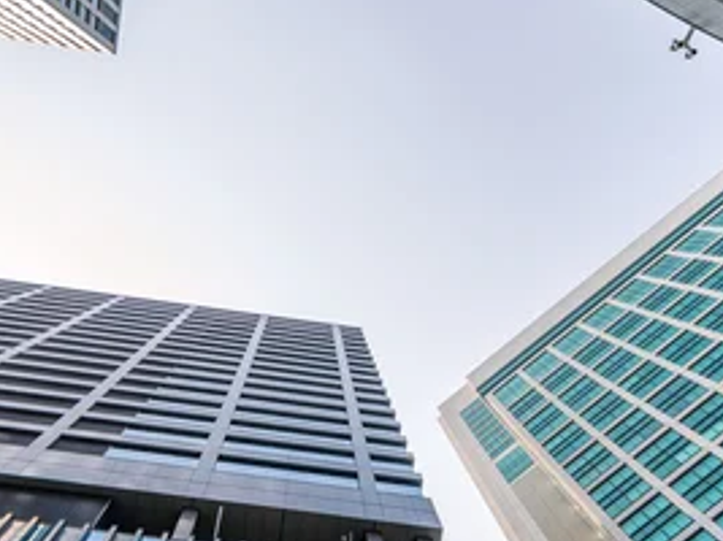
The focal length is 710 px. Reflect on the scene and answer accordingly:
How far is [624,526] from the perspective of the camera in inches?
1861

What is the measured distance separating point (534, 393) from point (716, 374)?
21.5m

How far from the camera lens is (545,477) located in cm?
6273

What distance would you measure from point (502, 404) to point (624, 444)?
23474 millimetres

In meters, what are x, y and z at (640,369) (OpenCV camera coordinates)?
(24.14, 8.64, 62.80)

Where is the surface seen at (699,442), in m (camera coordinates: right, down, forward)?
(22.76, 11.66, 48.95)

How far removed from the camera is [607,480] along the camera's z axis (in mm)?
52231

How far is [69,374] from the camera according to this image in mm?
45354

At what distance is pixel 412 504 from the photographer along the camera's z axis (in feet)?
115

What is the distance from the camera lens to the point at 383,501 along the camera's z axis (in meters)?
34.4

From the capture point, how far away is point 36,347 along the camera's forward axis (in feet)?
165

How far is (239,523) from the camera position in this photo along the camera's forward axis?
3240 cm

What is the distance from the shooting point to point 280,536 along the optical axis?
3284 centimetres

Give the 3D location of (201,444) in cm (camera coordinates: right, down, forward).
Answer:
(-861, 931, 3720)
